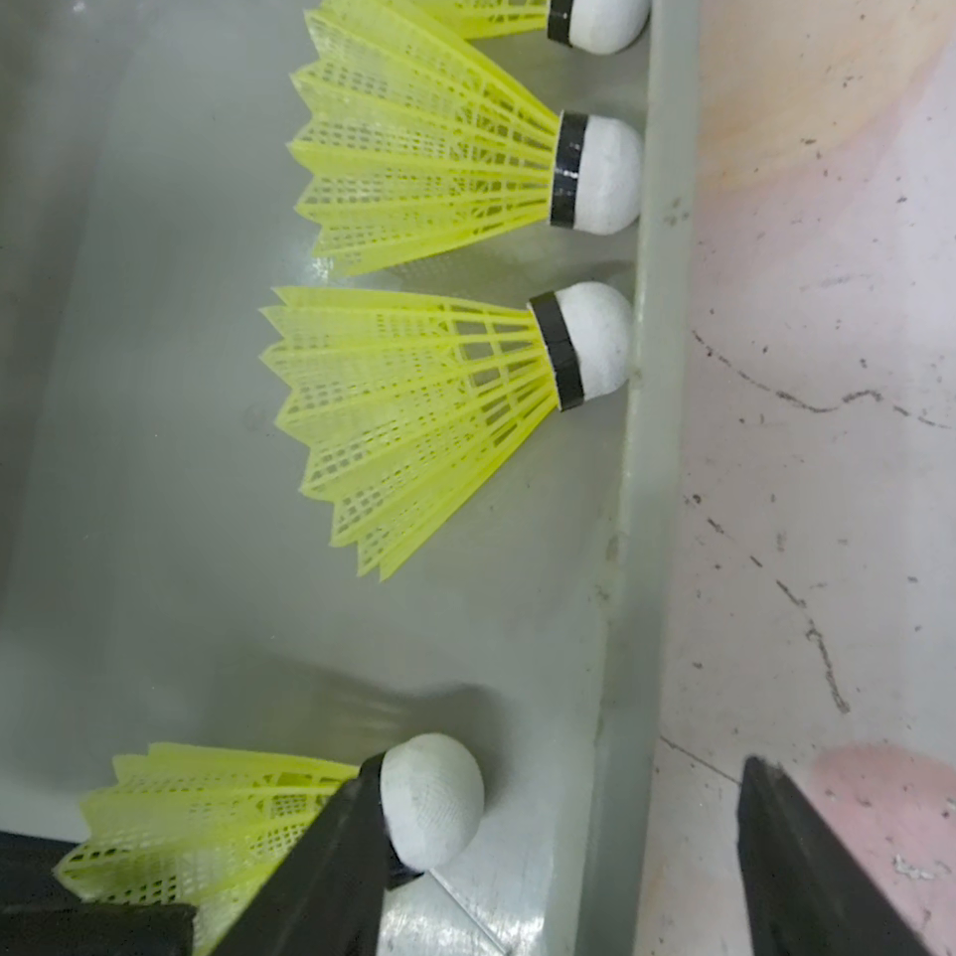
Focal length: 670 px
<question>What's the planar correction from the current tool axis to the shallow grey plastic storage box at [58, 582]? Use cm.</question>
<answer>left 15.7 and down 4.5</answer>
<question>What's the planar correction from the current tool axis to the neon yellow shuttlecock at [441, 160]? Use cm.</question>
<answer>left 2.7 and up 7.2</answer>
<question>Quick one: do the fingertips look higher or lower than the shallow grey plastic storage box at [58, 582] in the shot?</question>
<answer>Lower</answer>
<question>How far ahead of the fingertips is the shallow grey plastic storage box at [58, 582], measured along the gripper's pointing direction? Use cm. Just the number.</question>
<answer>10.3</answer>
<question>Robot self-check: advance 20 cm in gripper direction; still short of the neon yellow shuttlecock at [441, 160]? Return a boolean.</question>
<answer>False</answer>
